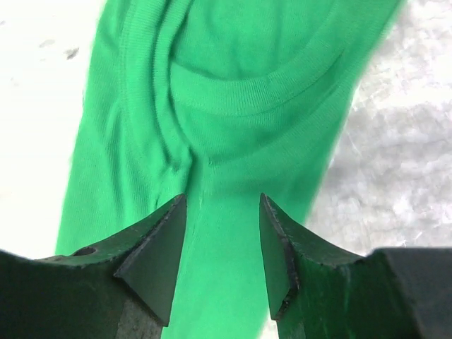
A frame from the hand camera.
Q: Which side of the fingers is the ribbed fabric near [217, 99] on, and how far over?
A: 0.6 centimeters left
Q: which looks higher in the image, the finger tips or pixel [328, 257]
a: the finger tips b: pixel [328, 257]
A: a
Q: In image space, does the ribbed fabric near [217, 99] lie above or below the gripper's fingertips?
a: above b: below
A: a
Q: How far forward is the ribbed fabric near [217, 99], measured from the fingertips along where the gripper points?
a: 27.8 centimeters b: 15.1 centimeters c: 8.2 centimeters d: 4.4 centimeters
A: c
